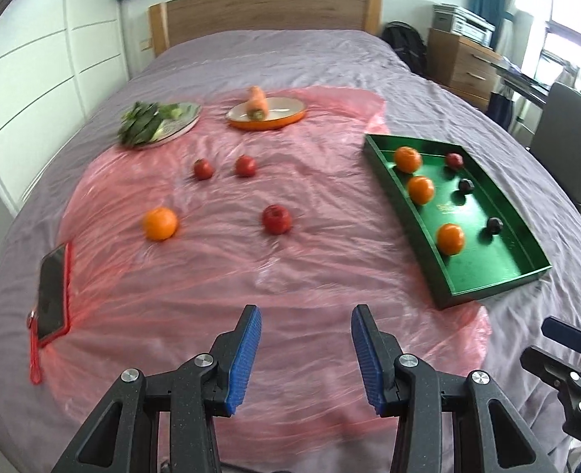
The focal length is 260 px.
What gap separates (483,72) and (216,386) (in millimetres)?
2186

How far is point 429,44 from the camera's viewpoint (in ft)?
4.363

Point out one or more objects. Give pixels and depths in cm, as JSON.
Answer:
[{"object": "carrot dish", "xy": [266, 112], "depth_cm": 46.9}, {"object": "pink plastic sheet", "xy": [303, 264], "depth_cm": 25.9}]

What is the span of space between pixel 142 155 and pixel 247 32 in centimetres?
123.1

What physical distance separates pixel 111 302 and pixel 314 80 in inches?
31.22

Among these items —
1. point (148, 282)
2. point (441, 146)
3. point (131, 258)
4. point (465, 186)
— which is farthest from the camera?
point (441, 146)

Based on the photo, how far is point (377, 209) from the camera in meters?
0.312

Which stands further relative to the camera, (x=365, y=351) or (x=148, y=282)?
(x=148, y=282)

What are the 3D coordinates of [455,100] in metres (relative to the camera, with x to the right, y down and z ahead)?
(0.603, -0.517, 0.706)

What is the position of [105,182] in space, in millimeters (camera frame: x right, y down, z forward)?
(-318, -94, 347)

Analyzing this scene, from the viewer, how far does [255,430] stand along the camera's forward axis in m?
0.158

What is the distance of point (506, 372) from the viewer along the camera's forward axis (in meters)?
0.166

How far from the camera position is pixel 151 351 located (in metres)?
0.200

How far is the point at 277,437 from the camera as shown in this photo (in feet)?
0.505

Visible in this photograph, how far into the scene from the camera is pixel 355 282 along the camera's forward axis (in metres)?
0.244

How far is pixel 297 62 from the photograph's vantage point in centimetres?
88.0

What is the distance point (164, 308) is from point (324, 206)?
0.717 ft

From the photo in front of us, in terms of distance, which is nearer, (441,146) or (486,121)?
(441,146)
